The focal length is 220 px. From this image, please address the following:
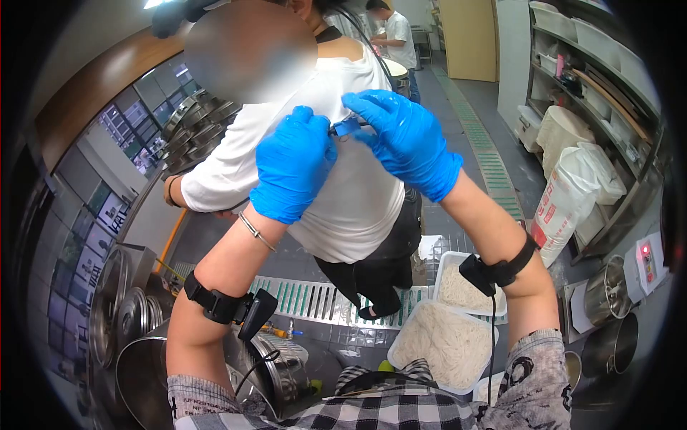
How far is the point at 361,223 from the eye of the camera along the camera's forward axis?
449mm

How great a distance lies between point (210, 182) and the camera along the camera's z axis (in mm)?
292

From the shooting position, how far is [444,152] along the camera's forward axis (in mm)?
216

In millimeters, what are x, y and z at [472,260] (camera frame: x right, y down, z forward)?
(183, 63, 269)

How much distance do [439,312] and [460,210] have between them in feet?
3.471

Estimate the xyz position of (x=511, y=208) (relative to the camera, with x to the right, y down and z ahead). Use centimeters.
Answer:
(139.3, -5.9, 144.0)

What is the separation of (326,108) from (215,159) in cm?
18.9

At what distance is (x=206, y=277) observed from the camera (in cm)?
19.3

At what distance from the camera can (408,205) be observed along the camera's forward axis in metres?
0.528

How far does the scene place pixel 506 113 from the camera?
1747mm

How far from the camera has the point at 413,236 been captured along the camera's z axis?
1.858 ft

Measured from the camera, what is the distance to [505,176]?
5.237 ft

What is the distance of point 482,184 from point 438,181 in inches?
75.46

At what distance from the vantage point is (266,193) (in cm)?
21.3

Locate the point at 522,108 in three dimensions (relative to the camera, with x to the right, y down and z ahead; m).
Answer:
(1.676, -1.008, 1.357)

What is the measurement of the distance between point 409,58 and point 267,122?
7.258 feet

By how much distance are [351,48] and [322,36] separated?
0.053 m

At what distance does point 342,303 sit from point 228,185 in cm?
130.8
